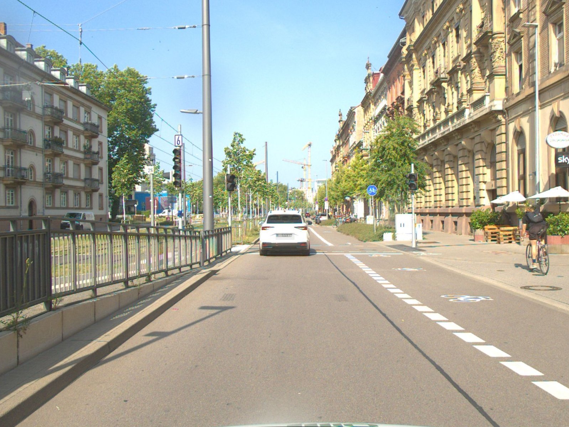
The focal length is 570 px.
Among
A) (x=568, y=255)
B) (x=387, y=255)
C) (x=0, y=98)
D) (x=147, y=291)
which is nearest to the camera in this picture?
(x=147, y=291)

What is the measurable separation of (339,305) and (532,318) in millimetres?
2941

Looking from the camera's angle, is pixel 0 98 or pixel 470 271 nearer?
pixel 470 271

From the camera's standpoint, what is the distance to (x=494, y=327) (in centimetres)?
757

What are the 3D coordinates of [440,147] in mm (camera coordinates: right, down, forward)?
(11059, -4494, 40449)

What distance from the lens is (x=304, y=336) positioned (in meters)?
7.08

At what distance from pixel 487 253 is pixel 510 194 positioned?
719cm

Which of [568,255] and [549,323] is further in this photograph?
[568,255]

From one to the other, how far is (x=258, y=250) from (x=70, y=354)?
17740mm

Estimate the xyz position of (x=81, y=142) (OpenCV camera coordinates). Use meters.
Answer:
(-23.83, -7.95, 68.06)

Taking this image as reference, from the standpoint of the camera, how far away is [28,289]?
566 centimetres

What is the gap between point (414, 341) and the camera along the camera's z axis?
267 inches

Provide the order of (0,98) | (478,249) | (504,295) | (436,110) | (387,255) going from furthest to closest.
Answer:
1. (0,98)
2. (436,110)
3. (478,249)
4. (387,255)
5. (504,295)

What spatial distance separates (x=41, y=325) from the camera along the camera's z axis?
5.69 metres

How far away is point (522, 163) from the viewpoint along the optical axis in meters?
27.1

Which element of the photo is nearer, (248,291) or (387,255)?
(248,291)

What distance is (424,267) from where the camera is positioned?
1560cm

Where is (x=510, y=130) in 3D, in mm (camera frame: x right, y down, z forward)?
(10931, -3820, 27471)

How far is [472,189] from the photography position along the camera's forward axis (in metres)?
34.5

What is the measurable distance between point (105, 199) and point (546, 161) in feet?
206

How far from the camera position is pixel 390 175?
3315cm

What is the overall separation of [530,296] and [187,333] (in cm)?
656

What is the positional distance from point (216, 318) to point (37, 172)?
176ft
